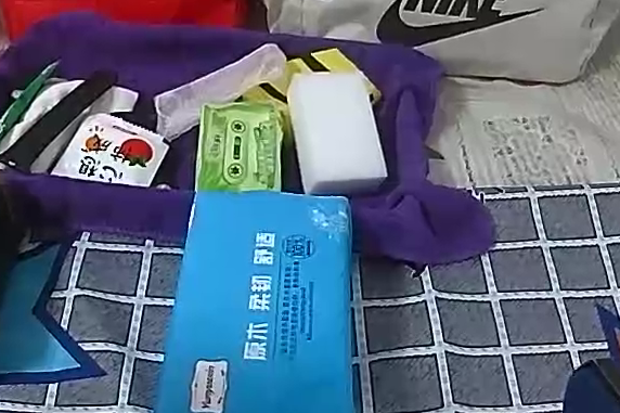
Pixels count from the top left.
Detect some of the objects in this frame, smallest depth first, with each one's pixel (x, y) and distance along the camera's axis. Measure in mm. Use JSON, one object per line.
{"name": "green tissue packet", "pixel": [240, 142], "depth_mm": 426}
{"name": "white sponge", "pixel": [339, 151], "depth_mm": 428}

